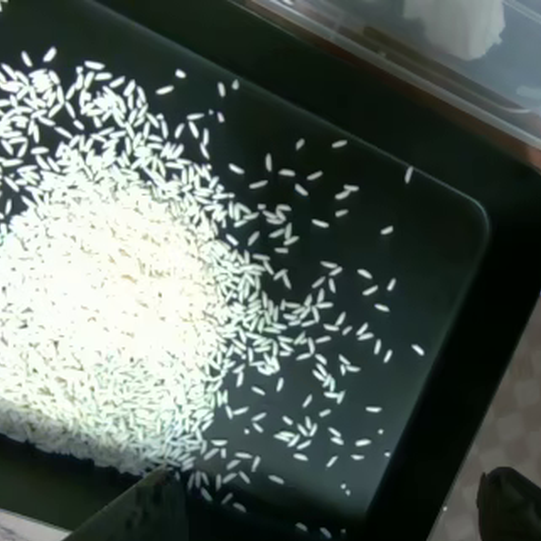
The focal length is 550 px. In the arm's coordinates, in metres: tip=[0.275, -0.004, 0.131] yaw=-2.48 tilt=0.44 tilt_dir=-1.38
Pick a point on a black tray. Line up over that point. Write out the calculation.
Black tray: pixel (482, 245)
Spot straight below the gripper: (256, 363)
Gap right in the picture ≈ 0.100 m
Gap up in the picture ≈ 0.050 m
Picture right, in the arm's axes = (cos(yaw), sin(yaw)) = (cos(-2.48), sin(-2.48)) = (-0.789, -0.614)
Picture up, in the arm's axes = (-sin(yaw), cos(yaw)) = (0.614, -0.789)
Move = gap right · picture right + gap up · picture up = 0.100 · (-0.789, -0.614) + 0.050 · (0.614, -0.789) = (-0.048, -0.101) m
Target = tip + move = (0.275, -0.004) + (-0.048, -0.101) = (0.227, -0.105) m
Length of the move = √((-0.048)² + (-0.101)²) = 0.112 m
Lined up to begin with (within 0.02 m)? 0.112 ≥ 0.02, so no
